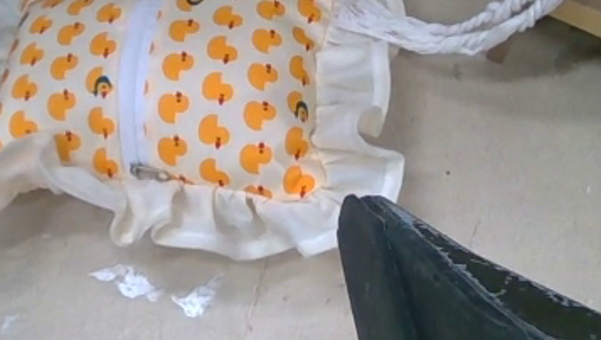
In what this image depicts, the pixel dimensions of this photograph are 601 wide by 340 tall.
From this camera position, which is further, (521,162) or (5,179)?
(521,162)

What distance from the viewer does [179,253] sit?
1.314 ft

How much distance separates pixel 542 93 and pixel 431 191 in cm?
8.4

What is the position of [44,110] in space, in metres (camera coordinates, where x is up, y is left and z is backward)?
(0.031, 0.136, -0.369)

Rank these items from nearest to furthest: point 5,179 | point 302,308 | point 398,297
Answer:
point 398,297, point 5,179, point 302,308

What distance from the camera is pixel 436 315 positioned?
0.110 m

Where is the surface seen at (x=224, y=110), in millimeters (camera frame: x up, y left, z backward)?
(30, 39, -359)

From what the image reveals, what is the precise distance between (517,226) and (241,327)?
0.152m

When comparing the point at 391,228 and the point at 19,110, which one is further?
the point at 19,110

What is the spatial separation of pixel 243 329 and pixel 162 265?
0.056 m

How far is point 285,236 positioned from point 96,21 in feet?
0.511

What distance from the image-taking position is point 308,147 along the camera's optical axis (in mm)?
368

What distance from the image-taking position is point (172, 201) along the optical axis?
355 millimetres

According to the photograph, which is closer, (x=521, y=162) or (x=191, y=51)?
(x=191, y=51)

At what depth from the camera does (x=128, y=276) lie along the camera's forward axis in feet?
1.306

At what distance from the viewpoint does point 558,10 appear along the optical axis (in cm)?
37.1

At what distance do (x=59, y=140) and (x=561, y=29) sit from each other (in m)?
0.288

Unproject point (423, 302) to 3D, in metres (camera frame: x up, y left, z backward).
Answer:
(-0.020, -0.018, -0.115)

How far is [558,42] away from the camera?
427 mm

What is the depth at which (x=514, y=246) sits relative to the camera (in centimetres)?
39.4

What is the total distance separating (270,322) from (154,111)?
12.5cm

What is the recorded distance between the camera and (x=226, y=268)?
39.7 cm

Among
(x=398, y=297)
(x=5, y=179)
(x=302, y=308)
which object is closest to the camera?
(x=398, y=297)
